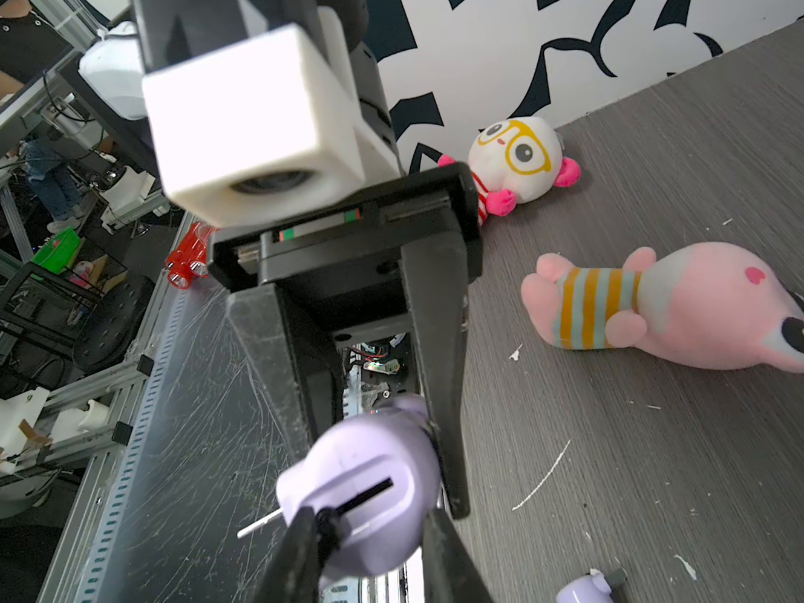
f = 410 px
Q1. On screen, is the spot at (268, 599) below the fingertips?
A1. Yes.

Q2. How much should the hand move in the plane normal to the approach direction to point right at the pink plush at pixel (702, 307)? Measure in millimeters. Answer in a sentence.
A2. The sideways and vertical offset from the gripper's axis to the pink plush at pixel (702, 307) is 238 millimeters right and 56 millimeters down.

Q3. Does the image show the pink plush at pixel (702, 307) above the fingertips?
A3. Yes.

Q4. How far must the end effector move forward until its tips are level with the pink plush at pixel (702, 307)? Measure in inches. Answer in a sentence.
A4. Depth-wise, along the approach, the pink plush at pixel (702, 307) lies in front of the fingers by 8.1 inches.

